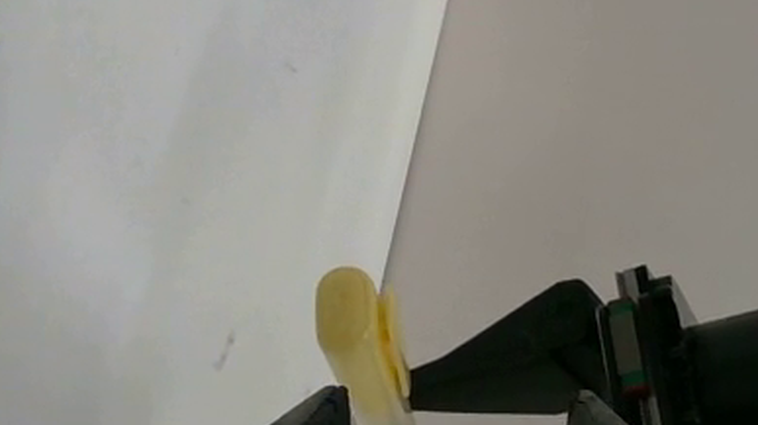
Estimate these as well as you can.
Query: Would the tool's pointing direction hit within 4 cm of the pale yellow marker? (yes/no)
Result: Yes
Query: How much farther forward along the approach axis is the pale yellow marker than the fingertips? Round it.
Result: 3 cm
